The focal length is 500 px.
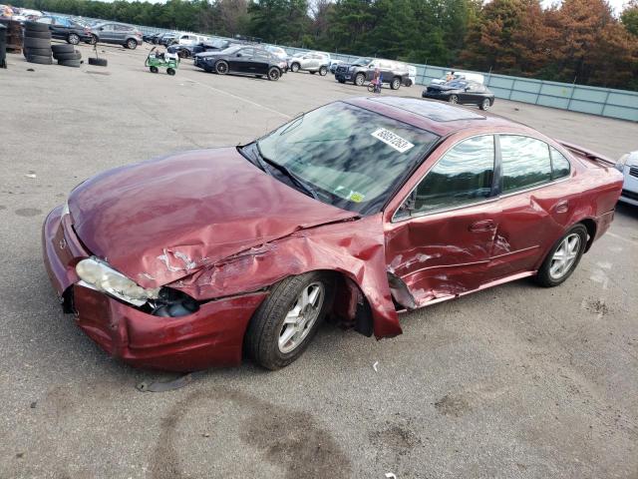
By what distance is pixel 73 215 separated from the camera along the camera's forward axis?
9.93ft

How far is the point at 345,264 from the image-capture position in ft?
9.34

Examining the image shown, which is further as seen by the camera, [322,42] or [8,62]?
[322,42]

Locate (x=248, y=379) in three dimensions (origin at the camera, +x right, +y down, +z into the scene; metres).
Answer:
(-0.41, 0.81, 2.87)

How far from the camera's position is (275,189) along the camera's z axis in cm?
322

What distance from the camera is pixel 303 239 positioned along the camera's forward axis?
9.16 ft

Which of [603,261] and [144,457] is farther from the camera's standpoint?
[603,261]

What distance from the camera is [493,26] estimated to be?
191 ft

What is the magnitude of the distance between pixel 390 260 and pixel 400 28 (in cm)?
7244

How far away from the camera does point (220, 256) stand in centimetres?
261

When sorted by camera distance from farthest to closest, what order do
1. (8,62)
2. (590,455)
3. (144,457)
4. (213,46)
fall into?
(213,46) > (8,62) > (590,455) > (144,457)

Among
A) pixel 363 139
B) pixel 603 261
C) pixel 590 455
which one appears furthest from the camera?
pixel 603 261

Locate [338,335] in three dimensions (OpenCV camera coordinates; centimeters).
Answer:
(14, 67, 346)

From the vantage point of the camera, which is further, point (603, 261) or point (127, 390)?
point (603, 261)

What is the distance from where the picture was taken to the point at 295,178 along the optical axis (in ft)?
11.3

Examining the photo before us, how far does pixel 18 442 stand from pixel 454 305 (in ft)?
10.5

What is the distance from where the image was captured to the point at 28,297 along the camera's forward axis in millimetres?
3287

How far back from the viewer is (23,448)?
2.19 meters

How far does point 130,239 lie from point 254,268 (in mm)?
685

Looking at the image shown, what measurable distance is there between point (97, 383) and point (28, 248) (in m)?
1.89

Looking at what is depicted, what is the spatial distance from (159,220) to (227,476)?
1.38 meters

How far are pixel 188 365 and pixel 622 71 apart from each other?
58.4 m

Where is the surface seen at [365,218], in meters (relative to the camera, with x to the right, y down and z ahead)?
(0.29, -0.13, 3.08)
